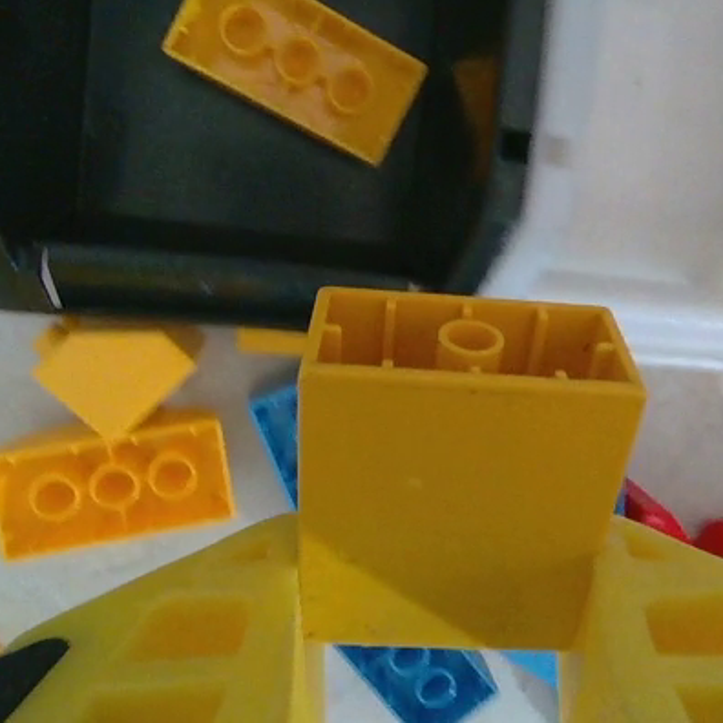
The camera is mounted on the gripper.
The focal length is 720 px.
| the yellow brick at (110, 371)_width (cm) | 4 |
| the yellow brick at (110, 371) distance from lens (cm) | 19 |
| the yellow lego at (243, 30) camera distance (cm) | 19 |
